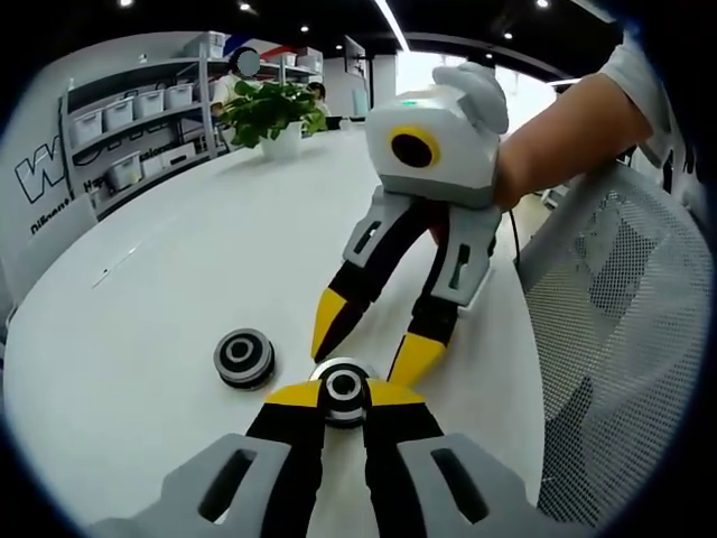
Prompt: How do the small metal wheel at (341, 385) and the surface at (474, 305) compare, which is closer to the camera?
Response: The small metal wheel at (341, 385) is nearer the lens.

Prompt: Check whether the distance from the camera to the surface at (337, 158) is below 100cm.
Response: Yes

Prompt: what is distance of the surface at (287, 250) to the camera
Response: Roughly 26.1cm from the viewpoint.

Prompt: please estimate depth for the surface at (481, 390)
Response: Depth: 13.1cm.

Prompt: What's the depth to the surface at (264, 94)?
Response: About 54.7cm.

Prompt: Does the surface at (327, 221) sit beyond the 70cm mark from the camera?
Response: No

